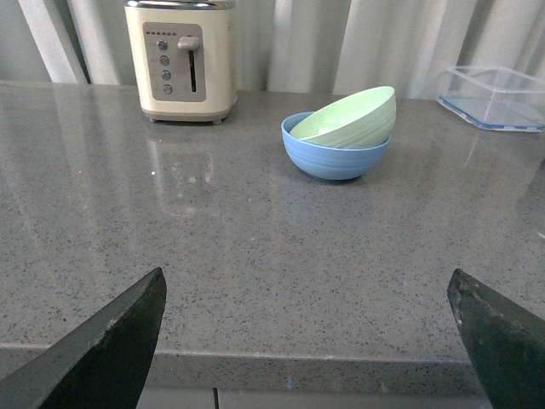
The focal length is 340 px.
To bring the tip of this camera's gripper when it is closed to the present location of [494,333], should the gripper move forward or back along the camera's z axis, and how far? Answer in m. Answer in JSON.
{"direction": "back", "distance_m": 0.020}

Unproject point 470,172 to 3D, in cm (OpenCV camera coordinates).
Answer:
(27.9, -5.2, 47.5)

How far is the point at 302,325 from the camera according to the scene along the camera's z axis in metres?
0.243

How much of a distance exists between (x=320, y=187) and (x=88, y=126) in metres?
0.403

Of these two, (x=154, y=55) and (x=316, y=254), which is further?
(x=154, y=55)

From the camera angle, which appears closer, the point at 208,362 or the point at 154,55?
the point at 208,362

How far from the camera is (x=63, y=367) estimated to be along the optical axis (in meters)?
0.062

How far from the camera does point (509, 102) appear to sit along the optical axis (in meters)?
0.616

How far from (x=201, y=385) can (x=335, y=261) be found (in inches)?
5.79

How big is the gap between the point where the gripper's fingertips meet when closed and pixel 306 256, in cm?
20.7

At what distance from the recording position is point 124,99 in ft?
2.267

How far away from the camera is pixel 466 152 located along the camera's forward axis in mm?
536

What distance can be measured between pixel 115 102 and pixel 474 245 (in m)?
0.657

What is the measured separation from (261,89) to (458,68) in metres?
0.447

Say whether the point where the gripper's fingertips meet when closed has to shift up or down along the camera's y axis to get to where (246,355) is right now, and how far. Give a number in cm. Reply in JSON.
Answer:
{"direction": "down", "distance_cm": 7.4}

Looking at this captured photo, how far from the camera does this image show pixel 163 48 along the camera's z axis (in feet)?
1.622

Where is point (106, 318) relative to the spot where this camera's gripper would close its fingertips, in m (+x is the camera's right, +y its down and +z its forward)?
(-0.046, 0.003, -0.026)

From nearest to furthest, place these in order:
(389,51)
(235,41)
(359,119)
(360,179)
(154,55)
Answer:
(359,119) → (360,179) → (154,55) → (235,41) → (389,51)

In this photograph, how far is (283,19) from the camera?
69.5 centimetres

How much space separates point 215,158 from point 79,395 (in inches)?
16.71

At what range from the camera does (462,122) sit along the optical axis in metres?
0.666

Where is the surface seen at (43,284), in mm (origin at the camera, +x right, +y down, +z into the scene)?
(-180, 58, 265)

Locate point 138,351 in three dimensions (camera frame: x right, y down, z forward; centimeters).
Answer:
(-3.3, 3.5, 8.3)

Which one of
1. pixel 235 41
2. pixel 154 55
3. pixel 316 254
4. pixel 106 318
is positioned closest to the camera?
pixel 106 318

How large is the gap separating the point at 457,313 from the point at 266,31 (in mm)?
755

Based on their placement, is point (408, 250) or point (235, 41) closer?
point (408, 250)

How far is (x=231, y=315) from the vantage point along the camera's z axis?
0.248m
